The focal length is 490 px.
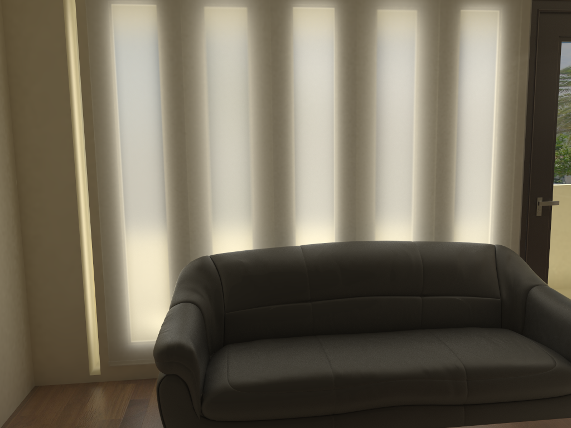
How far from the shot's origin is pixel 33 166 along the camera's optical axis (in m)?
3.05

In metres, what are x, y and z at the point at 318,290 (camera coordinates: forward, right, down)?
(2.89, 0.19, 0.45)

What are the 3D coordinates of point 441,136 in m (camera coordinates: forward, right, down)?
(3.30, 1.04, -0.52)

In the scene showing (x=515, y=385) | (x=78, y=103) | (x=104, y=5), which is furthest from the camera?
(x=78, y=103)

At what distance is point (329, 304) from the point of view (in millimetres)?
2902

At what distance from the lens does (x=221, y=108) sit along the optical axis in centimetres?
311

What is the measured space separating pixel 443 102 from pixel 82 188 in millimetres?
2436

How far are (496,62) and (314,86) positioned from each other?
1234 millimetres

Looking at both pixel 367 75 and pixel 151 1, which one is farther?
pixel 367 75

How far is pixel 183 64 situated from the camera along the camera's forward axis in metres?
3.05

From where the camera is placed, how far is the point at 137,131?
121 inches

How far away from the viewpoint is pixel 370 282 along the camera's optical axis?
2.93 m

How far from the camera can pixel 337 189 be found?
327 cm

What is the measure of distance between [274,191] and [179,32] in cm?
114

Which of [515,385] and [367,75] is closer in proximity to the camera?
[515,385]

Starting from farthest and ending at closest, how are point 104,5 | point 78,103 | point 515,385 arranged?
point 78,103, point 104,5, point 515,385

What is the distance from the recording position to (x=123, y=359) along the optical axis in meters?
3.25

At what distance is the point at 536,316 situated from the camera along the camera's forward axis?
286cm

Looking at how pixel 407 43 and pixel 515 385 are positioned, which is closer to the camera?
pixel 515 385

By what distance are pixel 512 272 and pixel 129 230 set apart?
2420 mm

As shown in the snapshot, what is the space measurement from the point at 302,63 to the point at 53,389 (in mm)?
2624

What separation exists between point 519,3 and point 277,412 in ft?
9.65

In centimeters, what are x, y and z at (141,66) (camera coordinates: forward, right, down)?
(303, -88, -91)
